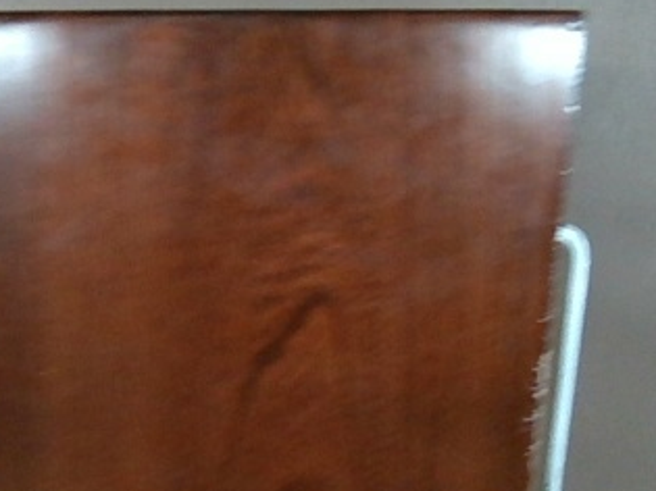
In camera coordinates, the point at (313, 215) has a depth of 343 mm.
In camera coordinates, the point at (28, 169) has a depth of 327 mm.
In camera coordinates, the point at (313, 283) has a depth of 348 mm.
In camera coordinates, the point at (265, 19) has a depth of 328 mm.
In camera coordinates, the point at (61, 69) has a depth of 322 mm.
